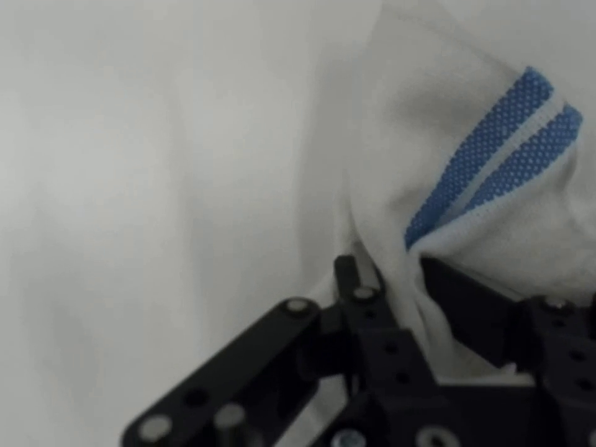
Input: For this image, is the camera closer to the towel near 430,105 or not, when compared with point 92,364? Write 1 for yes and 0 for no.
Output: 1
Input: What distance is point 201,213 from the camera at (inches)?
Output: 7.6 in
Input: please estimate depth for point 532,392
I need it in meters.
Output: 0.087 m
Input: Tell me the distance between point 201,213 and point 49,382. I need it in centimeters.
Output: 11.6 cm
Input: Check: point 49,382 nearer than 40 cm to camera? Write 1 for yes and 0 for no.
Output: 1
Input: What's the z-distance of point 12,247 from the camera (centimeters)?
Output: 21.6 cm
